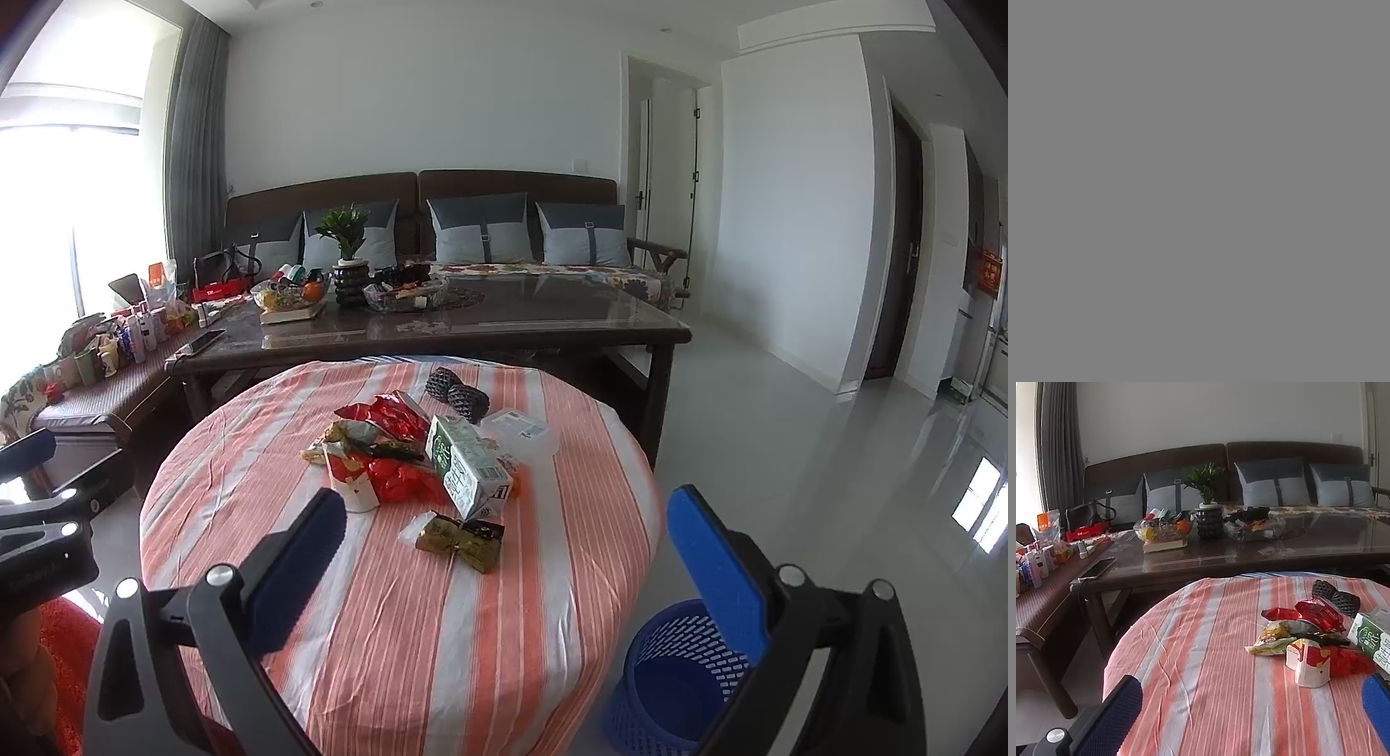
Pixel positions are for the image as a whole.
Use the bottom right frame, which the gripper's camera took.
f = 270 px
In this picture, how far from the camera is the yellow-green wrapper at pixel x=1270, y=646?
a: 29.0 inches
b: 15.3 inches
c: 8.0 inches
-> b: 15.3 inches
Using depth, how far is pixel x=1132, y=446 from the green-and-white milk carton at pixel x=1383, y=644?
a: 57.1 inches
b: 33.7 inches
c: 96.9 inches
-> c: 96.9 inches
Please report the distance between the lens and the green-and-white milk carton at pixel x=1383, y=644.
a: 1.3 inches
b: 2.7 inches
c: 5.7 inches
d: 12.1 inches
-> d: 12.1 inches
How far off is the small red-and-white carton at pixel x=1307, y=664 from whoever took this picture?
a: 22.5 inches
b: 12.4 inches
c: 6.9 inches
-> b: 12.4 inches
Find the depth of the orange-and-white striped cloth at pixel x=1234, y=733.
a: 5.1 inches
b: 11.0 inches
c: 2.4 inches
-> b: 11.0 inches
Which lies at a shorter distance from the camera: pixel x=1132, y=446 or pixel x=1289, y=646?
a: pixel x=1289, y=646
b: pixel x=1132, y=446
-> a: pixel x=1289, y=646
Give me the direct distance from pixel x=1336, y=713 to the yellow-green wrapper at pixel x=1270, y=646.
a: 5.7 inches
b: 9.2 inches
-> a: 5.7 inches
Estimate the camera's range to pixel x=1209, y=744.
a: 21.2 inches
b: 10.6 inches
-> b: 10.6 inches
